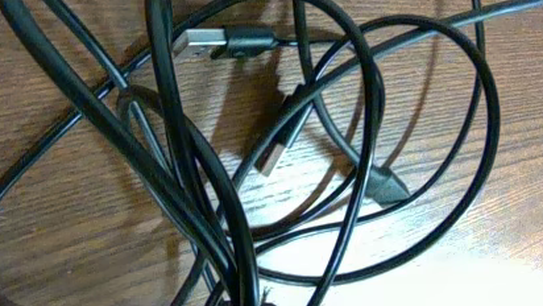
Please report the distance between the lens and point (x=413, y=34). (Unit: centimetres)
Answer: ~18.0 centimeters
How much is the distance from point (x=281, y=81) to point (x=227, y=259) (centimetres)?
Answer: ~9.1 centimeters
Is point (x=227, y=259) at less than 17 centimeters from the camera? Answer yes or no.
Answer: yes
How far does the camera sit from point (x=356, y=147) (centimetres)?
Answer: ~18.9 centimeters
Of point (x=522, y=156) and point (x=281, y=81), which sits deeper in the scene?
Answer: point (x=522, y=156)
